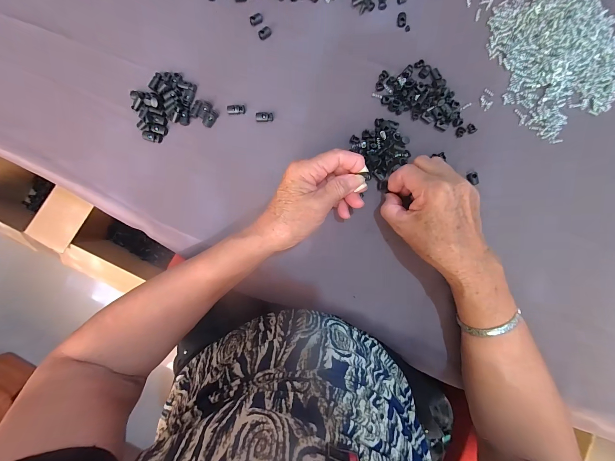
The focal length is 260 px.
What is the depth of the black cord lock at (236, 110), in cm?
31.8
